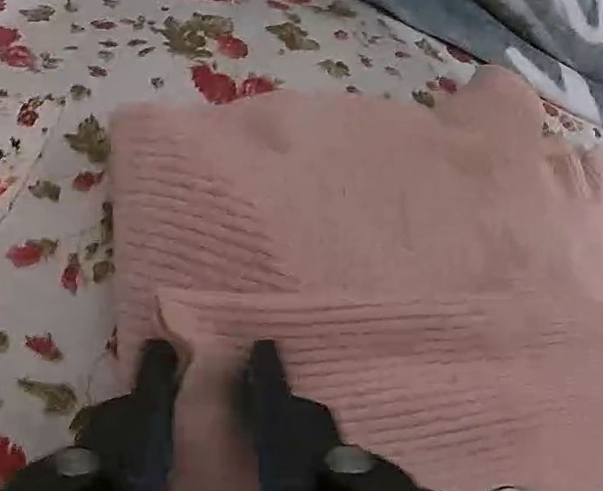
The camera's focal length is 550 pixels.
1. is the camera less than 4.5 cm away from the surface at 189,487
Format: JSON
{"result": false}
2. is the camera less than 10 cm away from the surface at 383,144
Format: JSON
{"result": false}
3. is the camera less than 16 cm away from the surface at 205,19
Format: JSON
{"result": false}
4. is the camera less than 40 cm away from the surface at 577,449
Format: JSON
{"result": true}
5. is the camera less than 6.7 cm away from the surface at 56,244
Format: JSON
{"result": false}
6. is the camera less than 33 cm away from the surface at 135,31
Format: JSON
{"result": true}
